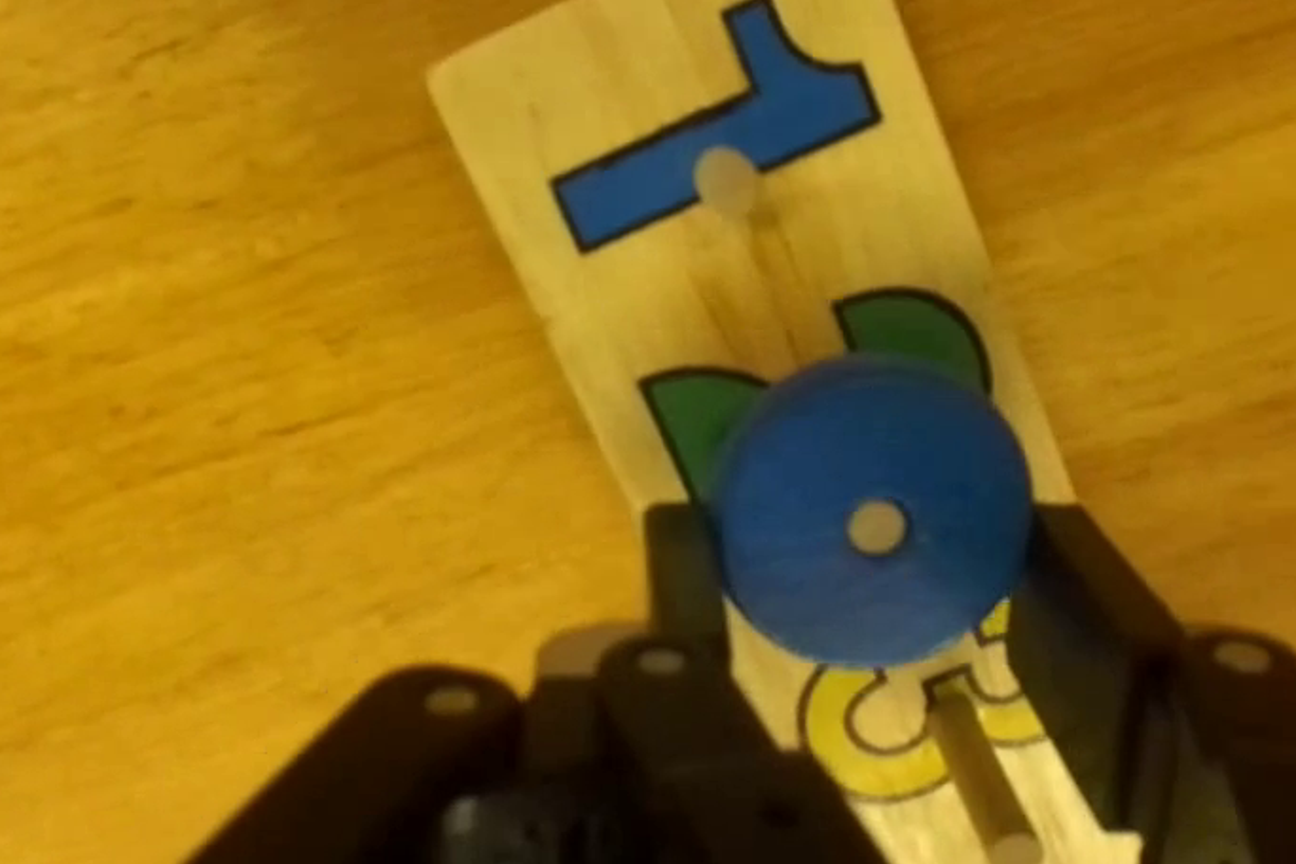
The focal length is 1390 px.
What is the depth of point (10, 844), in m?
0.21
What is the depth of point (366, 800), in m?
0.10
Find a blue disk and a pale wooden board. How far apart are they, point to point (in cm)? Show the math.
Blue disk: pixel (863, 432), depth ≈ 16.2 cm
Pale wooden board: pixel (711, 290), depth ≈ 17.8 cm
Gap across the image ≈ 2.5 cm
Depth gap = 17.8 - 16.2 = 1.6 cm
Total distance = sqrt(gap across the image^2 + depth gap^2) = sqrt(2.5^2 + 1.6^2) = 3.0 cm
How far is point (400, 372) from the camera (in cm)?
18.5
